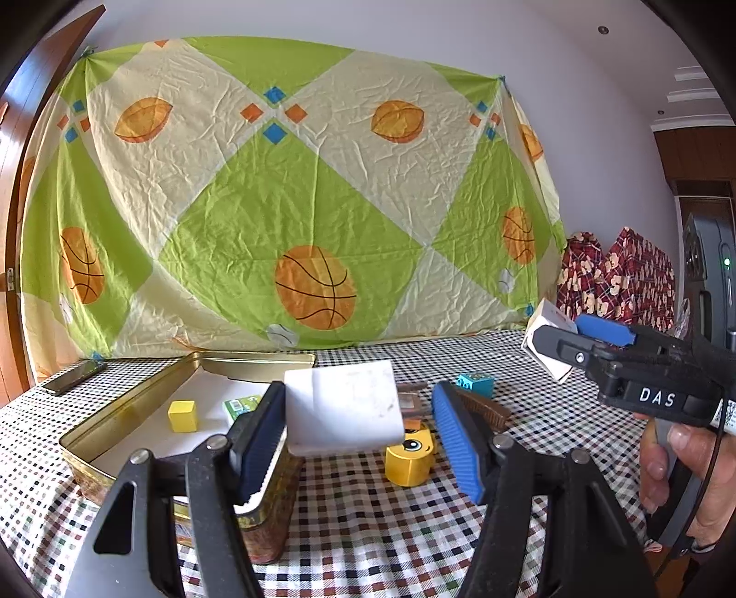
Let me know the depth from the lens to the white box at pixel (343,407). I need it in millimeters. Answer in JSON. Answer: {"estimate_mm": 107}
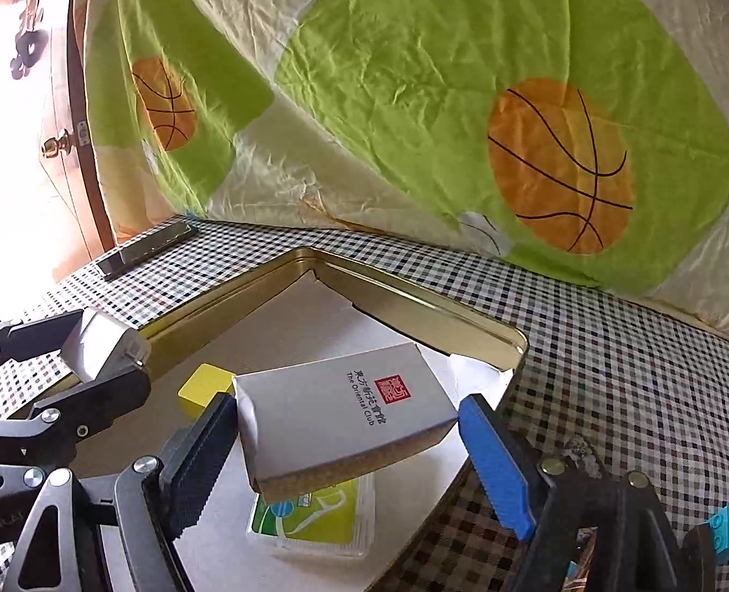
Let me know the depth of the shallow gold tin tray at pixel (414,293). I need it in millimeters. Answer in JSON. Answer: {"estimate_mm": 227}
